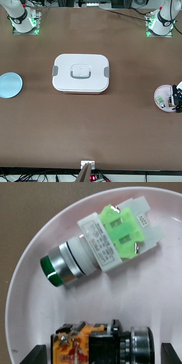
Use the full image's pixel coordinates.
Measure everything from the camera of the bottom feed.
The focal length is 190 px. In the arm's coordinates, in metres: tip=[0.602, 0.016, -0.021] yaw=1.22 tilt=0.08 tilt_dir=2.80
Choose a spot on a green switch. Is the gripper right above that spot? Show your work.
Green switch: pixel (103, 245)
Where the gripper would land: (104, 348)
Gap right in the picture ≈ 0.003 m
Gap up in the picture ≈ 0.081 m
Picture right, in the arm's axes = (cos(yaw), sin(yaw)) = (cos(1.22), sin(1.22)) = (0.344, 0.939)
Picture up, in the arm's axes = (-sin(yaw), cos(yaw)) = (-0.939, 0.344)
Move = gap right × picture right + gap up × picture up = 0.003 × (0.344, 0.939) + 0.081 × (-0.939, 0.344) = (-0.075, 0.031) m
Target = tip + move = (0.602, 0.016) + (-0.075, 0.031) = (0.527, 0.047) m
Length of the move = √((-0.075)² + 0.031²) = 0.081 m
Lined up (within 0.02 m)? 0.081 ≥ 0.02, so no
